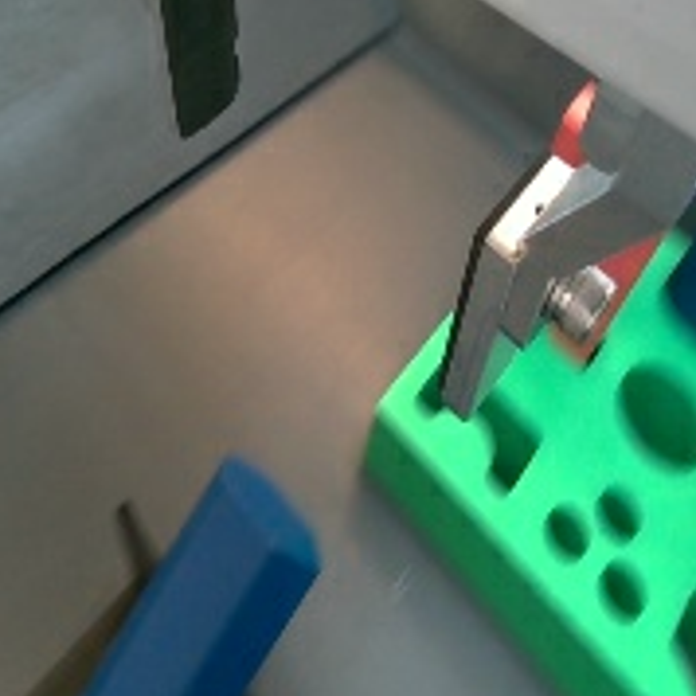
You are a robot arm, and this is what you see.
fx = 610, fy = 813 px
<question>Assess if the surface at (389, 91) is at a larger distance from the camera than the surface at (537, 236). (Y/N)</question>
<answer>Y</answer>
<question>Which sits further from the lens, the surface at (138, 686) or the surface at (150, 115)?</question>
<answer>surface at (150, 115)</answer>
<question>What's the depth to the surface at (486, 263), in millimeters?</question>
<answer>116</answer>
